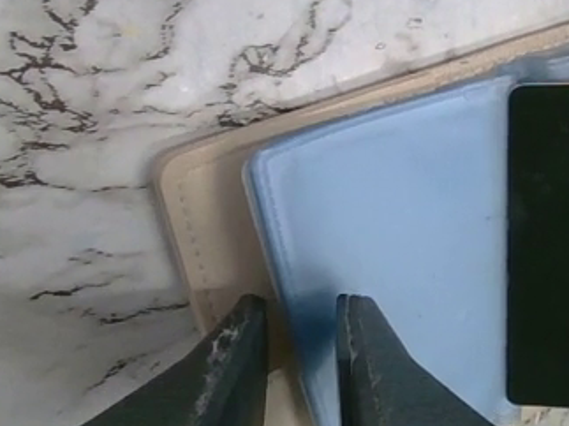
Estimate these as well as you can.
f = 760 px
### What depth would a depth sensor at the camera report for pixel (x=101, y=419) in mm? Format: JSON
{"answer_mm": 87}

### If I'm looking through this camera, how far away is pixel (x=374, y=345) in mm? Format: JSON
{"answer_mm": 112}

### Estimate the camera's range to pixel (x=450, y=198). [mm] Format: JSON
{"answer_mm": 163}

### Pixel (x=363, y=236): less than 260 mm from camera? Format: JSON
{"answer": true}

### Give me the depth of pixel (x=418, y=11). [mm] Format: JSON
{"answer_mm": 150}

